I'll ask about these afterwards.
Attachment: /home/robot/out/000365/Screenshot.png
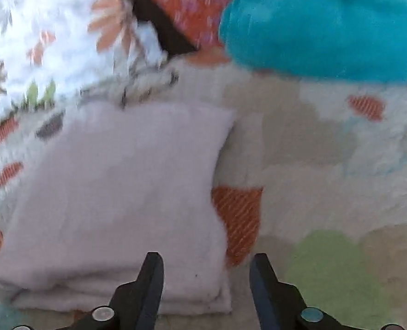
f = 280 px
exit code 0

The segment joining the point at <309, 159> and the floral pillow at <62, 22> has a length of 51.2 centimetres.
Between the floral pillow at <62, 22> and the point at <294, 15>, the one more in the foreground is the point at <294, 15>.
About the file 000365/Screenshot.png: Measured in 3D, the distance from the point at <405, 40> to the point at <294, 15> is 16.2 centimetres.
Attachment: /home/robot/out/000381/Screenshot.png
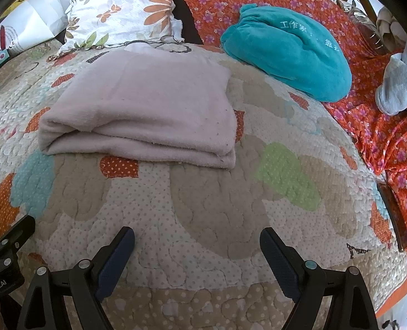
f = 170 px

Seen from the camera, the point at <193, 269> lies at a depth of 10.6 centimetres.
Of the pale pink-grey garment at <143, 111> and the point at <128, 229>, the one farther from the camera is the pale pink-grey garment at <143, 111>.
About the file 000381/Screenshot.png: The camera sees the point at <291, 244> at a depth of 12.7 centimetres.
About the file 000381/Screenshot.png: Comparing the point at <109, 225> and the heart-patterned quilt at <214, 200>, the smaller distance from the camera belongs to the point at <109, 225>.
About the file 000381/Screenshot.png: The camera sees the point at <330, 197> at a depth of 17.3 centimetres.
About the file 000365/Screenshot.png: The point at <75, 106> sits 48.5 centimetres from the camera.
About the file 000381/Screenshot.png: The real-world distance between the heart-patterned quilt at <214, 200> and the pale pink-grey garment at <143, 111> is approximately 9.9 centimetres.
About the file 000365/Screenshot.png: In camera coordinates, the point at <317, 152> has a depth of 28.3 centimetres.
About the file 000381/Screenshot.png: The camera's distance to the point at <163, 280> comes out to 9.6 centimetres.
